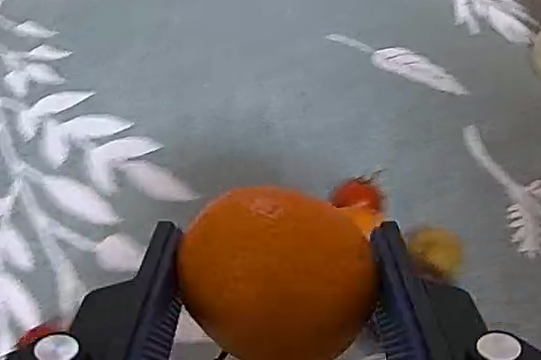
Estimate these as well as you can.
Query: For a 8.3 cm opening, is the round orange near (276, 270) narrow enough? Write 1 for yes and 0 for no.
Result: 1
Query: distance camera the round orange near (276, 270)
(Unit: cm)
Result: 9.5
